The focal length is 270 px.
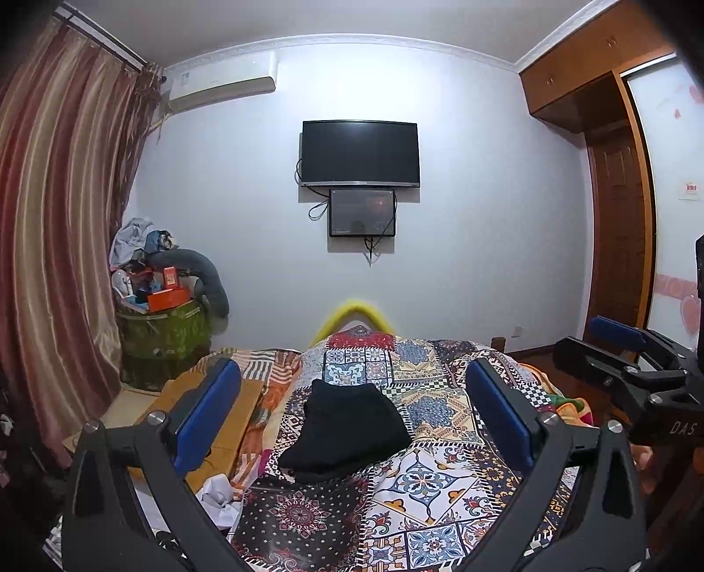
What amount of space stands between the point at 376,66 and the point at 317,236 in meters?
1.27

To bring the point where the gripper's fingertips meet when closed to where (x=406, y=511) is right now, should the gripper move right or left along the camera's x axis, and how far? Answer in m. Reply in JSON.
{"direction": "right", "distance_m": 0.076}

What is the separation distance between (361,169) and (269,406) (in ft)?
4.31

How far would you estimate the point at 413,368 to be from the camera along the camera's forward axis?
0.82 meters

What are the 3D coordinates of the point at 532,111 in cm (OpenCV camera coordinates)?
(141.4, -135.8, 145.0)

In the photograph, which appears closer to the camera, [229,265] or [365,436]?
[365,436]

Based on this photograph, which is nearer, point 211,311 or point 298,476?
point 298,476

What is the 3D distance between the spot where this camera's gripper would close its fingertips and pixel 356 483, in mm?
437

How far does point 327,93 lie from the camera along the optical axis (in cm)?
143.8

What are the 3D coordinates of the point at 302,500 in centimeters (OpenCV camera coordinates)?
(-9.0, 38.9, 36.6)

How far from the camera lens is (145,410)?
71.8 centimetres

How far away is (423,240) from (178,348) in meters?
1.58

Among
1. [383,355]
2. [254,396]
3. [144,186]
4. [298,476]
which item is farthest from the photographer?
[144,186]

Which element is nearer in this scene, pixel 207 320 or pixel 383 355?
pixel 383 355

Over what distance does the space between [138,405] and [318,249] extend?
50.81 inches

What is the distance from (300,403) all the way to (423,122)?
1724 millimetres

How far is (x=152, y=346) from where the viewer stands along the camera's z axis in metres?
1.19

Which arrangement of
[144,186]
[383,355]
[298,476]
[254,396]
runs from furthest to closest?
1. [144,186]
2. [383,355]
3. [254,396]
4. [298,476]

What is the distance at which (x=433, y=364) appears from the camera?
0.84 meters

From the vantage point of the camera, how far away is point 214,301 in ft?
4.97

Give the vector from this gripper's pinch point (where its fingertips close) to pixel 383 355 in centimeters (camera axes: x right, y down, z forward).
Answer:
(10.2, 20.1, 74.1)

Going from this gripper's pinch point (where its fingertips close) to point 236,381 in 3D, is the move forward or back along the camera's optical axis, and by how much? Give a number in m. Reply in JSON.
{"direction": "back", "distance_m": 0.020}

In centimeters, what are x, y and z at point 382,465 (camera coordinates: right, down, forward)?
(5.6, 34.2, 42.5)

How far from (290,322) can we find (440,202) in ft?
4.02

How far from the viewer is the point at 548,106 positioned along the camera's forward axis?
126.2 cm

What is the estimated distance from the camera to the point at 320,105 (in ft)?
4.77

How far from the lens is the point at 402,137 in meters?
1.46
